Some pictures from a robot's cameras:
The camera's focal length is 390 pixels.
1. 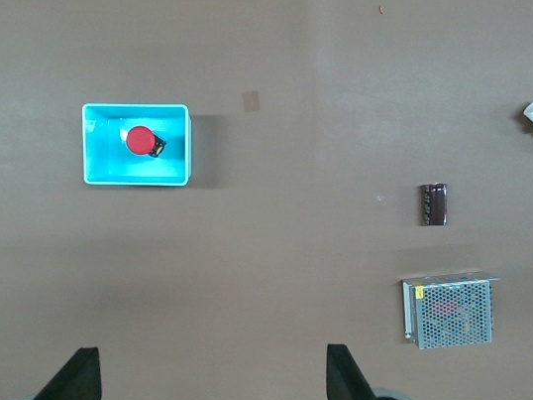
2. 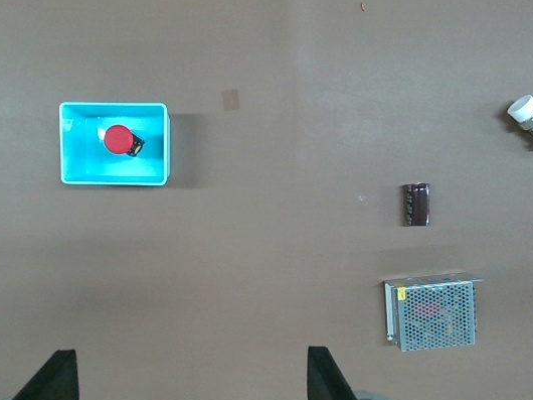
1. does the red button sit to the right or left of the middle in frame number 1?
Left.
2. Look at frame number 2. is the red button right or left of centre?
Left.
